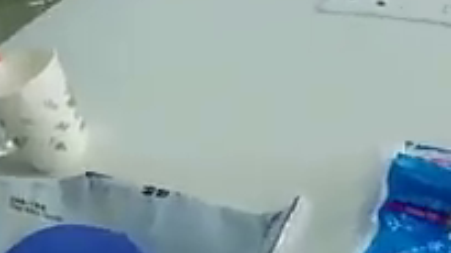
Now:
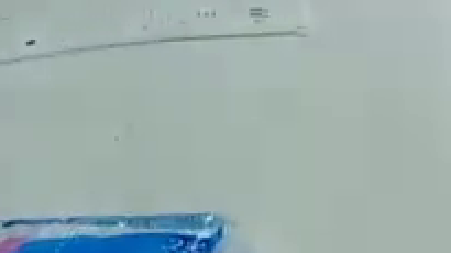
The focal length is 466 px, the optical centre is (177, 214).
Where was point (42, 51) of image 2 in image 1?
[388, 13]
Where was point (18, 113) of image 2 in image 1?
[392, 60]
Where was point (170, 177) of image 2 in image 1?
out of view
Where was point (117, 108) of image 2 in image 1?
out of view
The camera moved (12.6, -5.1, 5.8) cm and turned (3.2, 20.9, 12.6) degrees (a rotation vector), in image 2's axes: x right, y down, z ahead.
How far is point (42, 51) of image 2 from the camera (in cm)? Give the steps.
Match in image 1: (388, 13)
Lens distortion: too large to triangulate
Depth ≈ 36.9 cm
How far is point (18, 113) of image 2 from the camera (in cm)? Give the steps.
Match in image 1: (392, 60)
Lens distortion: too large to triangulate
Depth ≈ 31.0 cm
